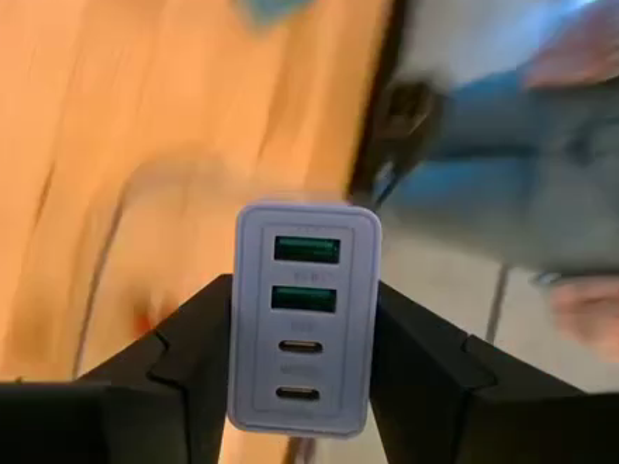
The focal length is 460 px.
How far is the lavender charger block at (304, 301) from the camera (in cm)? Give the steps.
True size ~ 4.6 cm
Edge pixels: (297, 434), (310, 204)
Size in the image = sqrt((310 - 297)**2 + (434 - 204)**2) = 230 px
Depth = focal length * true size / size in the image = 460 * 4.6 / 230 = 9.2 cm
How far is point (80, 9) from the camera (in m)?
0.272
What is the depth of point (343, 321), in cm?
8.7
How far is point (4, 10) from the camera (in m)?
0.252
